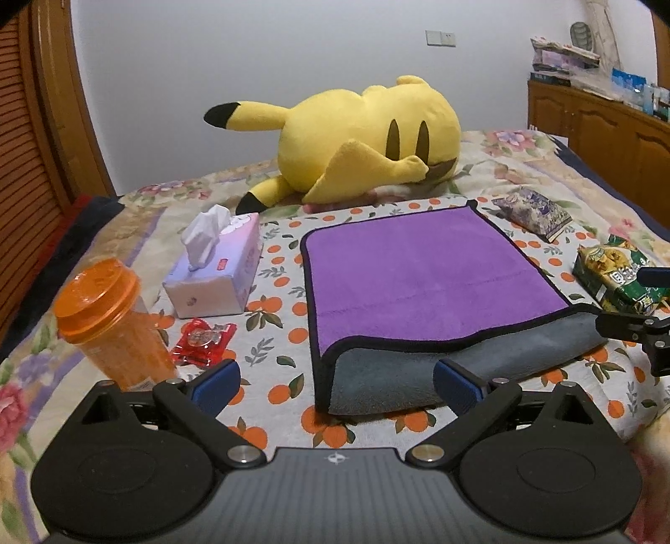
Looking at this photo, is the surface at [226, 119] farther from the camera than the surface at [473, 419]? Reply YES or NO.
YES.

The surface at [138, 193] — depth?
It's 0.744 metres away.

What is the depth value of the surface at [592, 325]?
The surface at [592, 325] sits about 0.230 metres away.

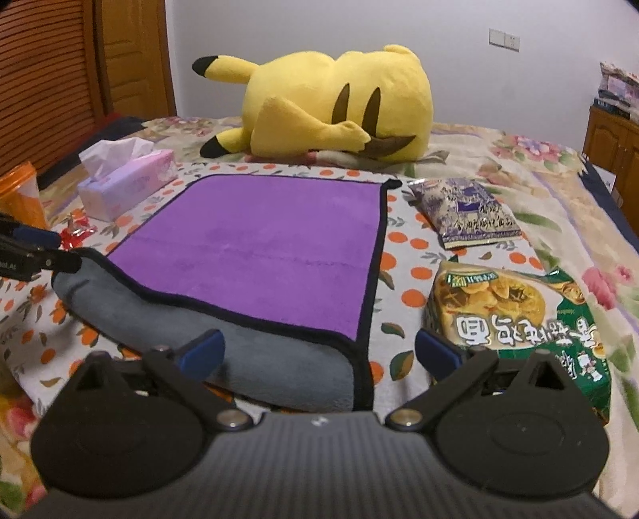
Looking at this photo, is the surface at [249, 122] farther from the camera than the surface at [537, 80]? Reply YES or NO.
NO.

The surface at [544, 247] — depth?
It's 0.296 metres away.

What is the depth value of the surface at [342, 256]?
The surface at [342, 256] sits about 0.269 metres away.

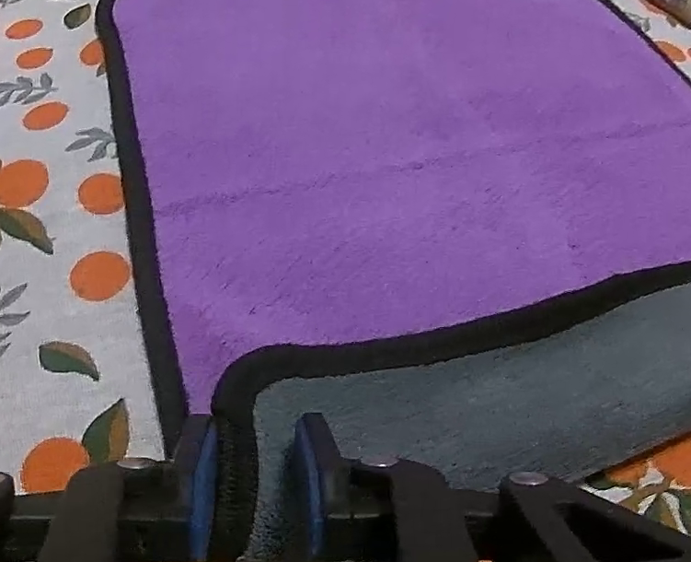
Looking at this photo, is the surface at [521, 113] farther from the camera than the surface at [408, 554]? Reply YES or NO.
YES.

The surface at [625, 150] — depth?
It's 0.279 metres away.

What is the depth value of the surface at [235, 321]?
The surface at [235, 321] sits about 0.204 metres away.

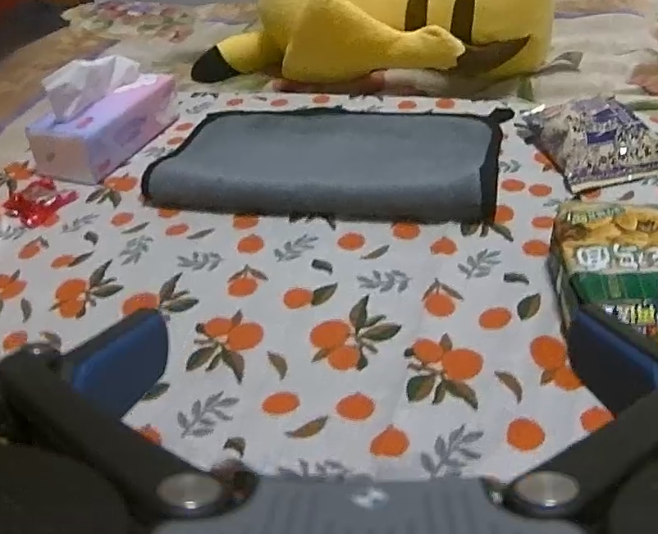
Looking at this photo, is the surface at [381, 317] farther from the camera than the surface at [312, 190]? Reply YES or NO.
NO.

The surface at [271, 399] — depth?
It's 0.336 metres away.

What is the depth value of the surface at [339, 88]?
The surface at [339, 88] sits about 0.718 metres away.

